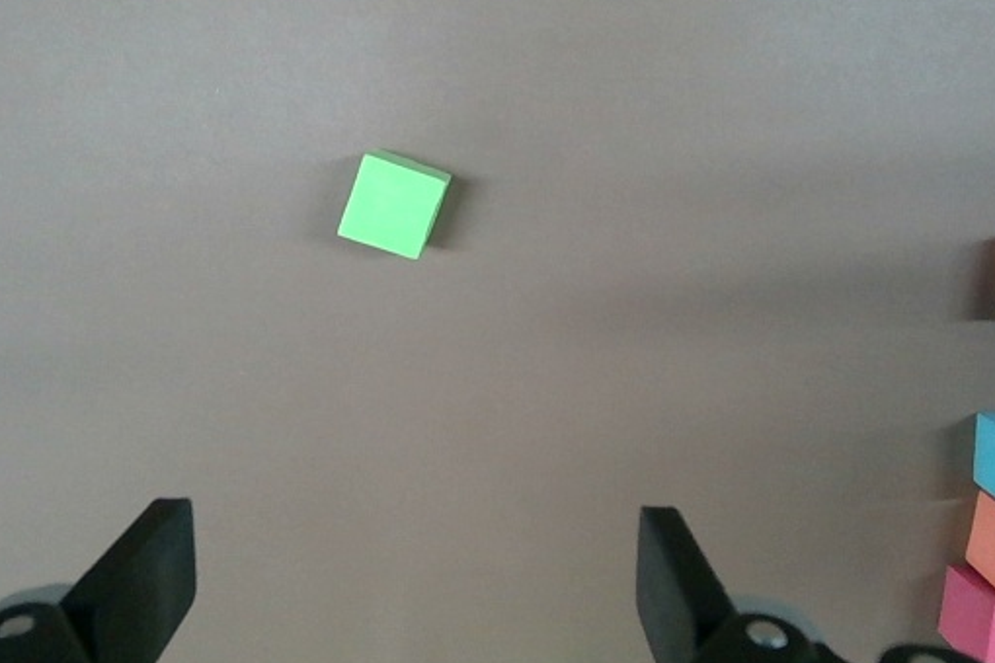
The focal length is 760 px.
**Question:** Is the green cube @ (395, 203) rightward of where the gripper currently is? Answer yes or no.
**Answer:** no

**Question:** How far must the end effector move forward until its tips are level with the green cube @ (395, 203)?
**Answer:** 14 in

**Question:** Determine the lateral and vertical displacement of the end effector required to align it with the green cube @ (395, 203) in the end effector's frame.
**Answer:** 2 in left and 3 in up

